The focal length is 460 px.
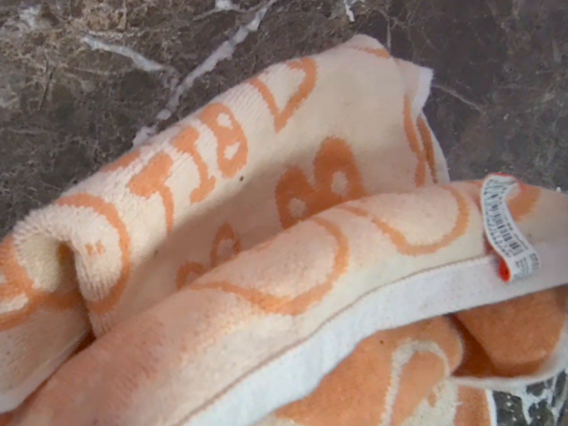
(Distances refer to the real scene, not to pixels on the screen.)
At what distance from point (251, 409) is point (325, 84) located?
0.398ft

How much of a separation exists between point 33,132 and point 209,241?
7.4cm

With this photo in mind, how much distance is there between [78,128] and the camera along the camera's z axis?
0.527 feet

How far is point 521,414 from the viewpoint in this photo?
0.880ft

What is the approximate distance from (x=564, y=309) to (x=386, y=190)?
7.1cm

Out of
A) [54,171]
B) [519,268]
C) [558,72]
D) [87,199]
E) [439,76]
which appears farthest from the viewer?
[558,72]

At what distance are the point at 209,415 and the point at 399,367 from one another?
0.092 metres

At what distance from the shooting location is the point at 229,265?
0.124 m

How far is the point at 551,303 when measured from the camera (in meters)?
0.200

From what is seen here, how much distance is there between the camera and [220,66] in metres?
0.200

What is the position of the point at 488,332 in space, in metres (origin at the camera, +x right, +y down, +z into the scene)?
(0.072, 0.043, 0.202)

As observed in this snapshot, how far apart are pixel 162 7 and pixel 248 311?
0.432ft

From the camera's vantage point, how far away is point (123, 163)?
128 mm

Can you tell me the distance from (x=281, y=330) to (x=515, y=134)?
22.1cm

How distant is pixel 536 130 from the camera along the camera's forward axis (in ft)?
1.004

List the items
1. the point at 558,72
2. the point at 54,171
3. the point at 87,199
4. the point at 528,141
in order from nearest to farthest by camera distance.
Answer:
the point at 87,199, the point at 54,171, the point at 528,141, the point at 558,72

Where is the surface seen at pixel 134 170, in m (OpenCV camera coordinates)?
(-0.042, -0.012, 0.126)

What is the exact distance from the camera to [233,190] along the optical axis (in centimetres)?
15.8

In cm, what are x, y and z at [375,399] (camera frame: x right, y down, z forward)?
(2.7, 5.6, 15.8)

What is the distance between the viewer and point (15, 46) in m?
0.152

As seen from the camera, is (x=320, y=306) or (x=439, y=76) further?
(x=439, y=76)

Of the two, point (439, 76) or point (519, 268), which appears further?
point (439, 76)

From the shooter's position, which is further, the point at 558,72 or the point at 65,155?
the point at 558,72
